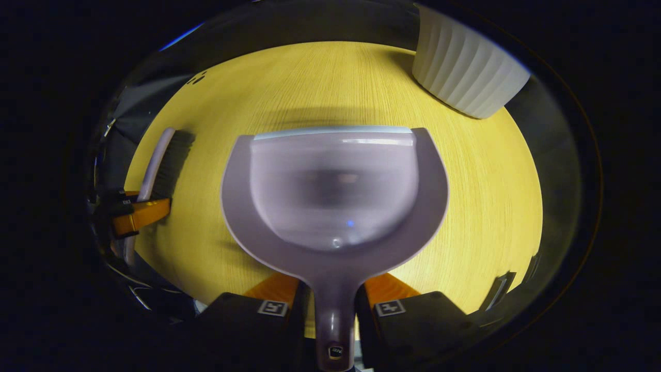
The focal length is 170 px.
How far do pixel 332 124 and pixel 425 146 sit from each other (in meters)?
0.119

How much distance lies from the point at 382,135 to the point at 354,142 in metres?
0.030

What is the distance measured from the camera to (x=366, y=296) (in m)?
0.078

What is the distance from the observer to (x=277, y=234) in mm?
141

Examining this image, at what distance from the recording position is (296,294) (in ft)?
0.272

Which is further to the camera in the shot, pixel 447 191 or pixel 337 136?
pixel 337 136

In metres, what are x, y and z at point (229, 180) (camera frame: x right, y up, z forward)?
(-0.096, 0.011, 0.133)

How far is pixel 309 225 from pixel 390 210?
7.5 centimetres

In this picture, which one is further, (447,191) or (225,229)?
(225,229)

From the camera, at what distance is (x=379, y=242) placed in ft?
0.437

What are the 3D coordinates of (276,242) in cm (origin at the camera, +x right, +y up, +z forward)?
(-4.8, -5.1, 13.0)

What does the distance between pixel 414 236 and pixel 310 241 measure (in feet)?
0.286

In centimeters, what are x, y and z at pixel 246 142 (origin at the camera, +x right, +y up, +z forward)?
(-9.4, 5.9, 15.7)

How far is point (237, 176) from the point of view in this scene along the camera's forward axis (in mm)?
143

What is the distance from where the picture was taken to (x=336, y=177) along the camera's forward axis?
0.501ft

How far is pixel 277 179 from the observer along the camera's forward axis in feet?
0.505

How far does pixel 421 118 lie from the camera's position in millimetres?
196

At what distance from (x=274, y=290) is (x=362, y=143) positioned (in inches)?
6.24

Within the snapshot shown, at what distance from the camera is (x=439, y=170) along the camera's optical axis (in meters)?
0.124

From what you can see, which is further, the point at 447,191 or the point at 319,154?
the point at 319,154
